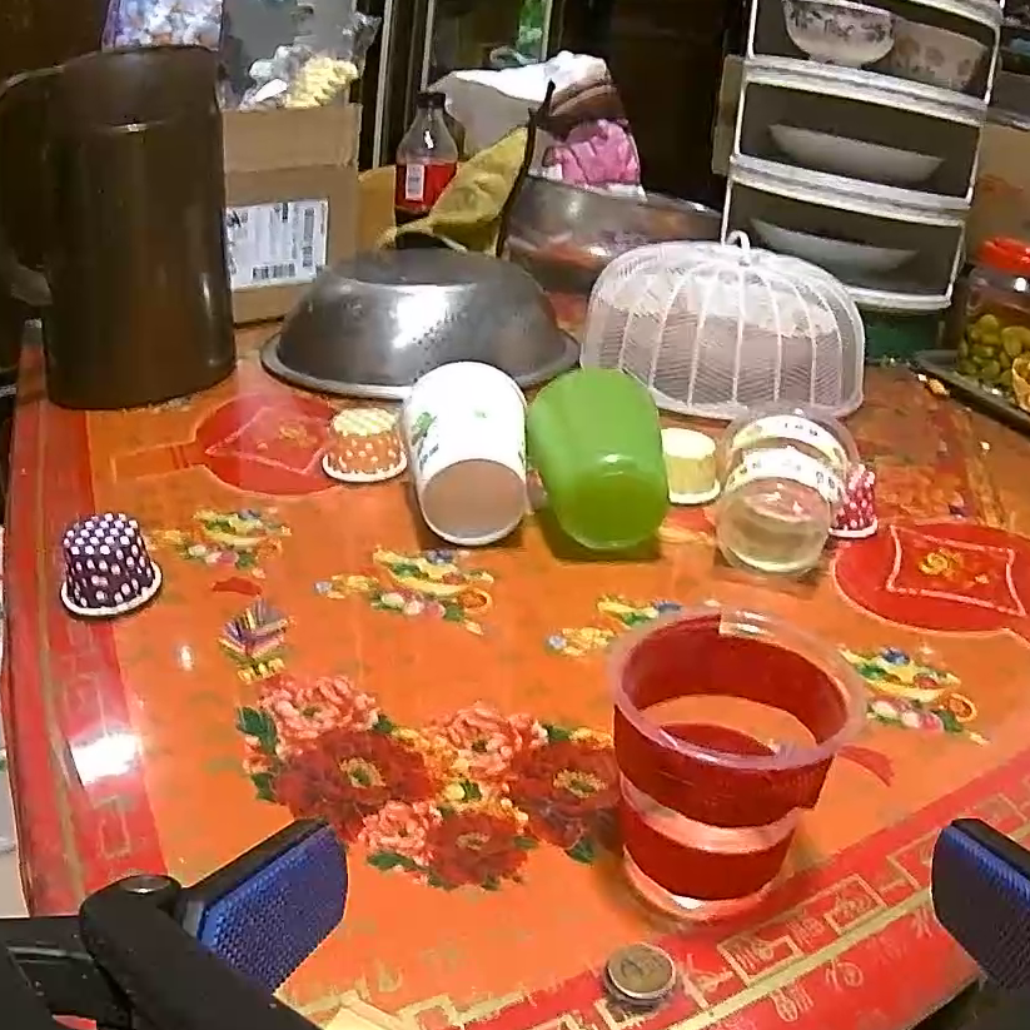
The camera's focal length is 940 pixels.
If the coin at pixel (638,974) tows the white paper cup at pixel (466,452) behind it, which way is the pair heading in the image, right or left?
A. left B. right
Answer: B
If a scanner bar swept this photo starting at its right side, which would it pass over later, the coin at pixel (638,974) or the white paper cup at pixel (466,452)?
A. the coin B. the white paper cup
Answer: B
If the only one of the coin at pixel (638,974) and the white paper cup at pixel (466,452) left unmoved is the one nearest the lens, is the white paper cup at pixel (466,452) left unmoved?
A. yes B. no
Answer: B
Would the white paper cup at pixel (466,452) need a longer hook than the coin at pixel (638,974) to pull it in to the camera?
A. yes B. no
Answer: A
